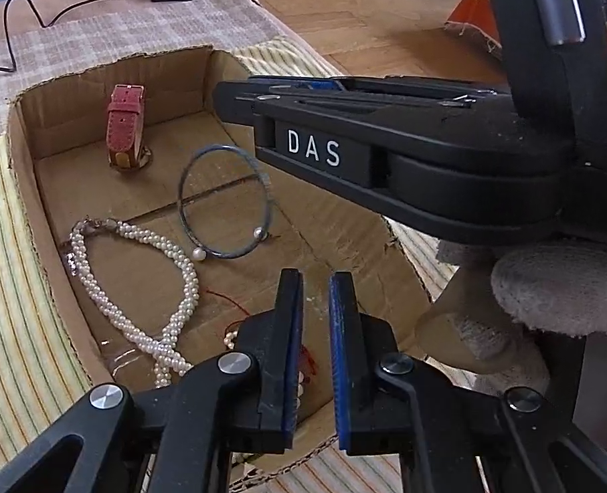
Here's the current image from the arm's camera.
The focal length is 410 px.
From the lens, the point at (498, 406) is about 2.7 inches away.
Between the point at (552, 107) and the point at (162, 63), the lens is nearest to the point at (552, 107).
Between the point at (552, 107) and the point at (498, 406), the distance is 2.4 inches.
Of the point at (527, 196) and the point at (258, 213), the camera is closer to the point at (527, 196).
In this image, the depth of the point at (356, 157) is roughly 3.3 inches.
